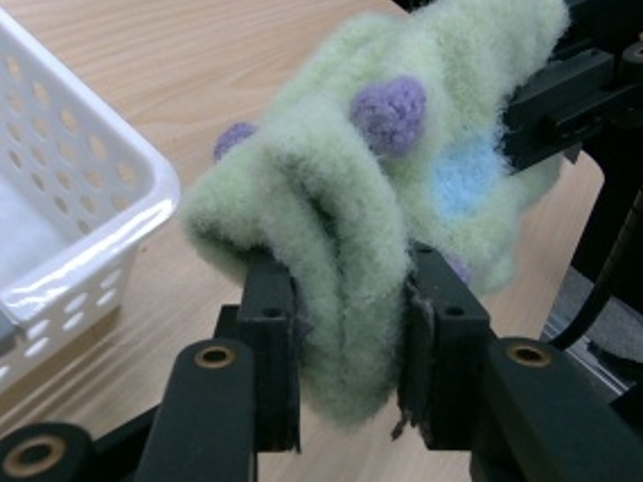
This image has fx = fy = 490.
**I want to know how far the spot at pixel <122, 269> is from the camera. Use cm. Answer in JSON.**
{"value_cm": 17.8}

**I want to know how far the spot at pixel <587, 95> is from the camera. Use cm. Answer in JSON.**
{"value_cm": 13.2}

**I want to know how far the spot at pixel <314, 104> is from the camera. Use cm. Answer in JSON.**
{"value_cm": 9.0}

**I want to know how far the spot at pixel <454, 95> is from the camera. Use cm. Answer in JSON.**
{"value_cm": 12.1}

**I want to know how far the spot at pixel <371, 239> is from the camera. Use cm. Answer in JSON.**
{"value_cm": 8.5}

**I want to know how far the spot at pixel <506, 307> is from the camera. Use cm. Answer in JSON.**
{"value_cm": 31.0}

